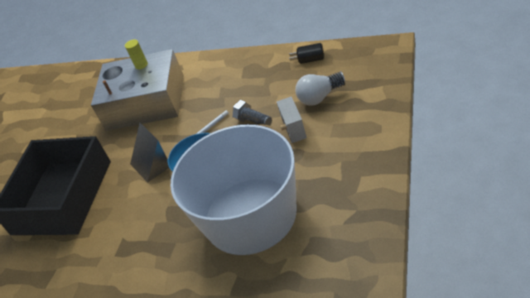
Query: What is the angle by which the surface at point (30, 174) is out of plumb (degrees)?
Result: 0 degrees.
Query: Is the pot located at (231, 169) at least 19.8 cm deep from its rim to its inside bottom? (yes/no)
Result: No.
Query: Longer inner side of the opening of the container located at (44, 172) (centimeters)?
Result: 14.3 cm.
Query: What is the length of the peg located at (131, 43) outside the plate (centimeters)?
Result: 4.8 cm.
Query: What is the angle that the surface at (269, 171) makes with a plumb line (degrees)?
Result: 11 degrees.
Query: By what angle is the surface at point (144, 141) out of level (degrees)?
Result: 53 degrees.
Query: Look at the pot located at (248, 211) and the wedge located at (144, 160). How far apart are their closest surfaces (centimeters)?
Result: 10.8 cm.
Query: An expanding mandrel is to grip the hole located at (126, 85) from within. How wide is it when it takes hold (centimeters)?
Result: 3.0 cm.
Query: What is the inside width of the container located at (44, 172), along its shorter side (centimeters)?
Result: 11.4 cm.
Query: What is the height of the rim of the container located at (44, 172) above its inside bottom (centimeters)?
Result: 5.6 cm.
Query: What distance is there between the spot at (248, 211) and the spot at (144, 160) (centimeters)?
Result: 30.0 cm.
